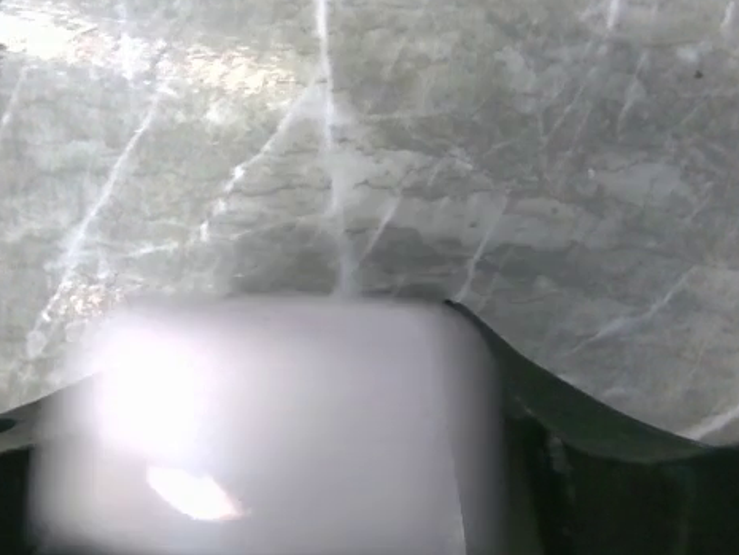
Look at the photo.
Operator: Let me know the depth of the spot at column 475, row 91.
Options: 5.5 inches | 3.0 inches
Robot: 5.5 inches
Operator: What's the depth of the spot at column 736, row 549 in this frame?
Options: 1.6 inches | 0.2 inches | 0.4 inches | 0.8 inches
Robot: 1.6 inches
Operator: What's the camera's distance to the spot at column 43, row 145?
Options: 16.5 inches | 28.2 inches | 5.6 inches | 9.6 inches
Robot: 5.6 inches
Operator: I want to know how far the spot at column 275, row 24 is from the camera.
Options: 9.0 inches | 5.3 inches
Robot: 5.3 inches
